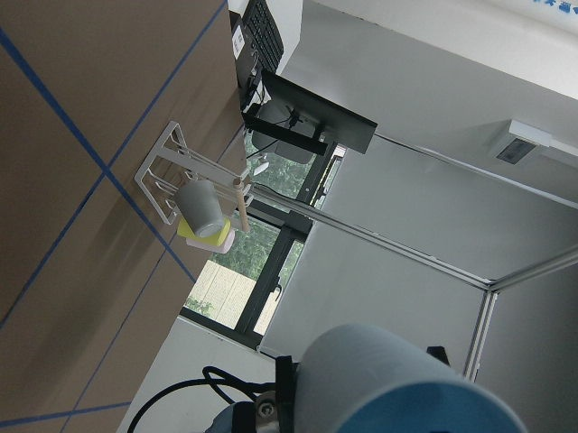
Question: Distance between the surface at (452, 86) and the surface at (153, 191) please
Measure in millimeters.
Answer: The distance is about 2103 mm.

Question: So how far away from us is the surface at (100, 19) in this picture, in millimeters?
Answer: Approximately 499 mm.

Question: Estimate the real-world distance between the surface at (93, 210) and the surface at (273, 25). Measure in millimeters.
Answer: My estimate is 951 mm.

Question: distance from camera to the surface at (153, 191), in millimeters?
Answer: Roughly 813 mm from the viewpoint.

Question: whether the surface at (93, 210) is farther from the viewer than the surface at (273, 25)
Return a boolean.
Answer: False

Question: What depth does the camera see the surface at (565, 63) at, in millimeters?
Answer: Its depth is about 2168 mm.

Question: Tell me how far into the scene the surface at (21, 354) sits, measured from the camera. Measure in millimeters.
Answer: Roughly 621 mm from the viewpoint.

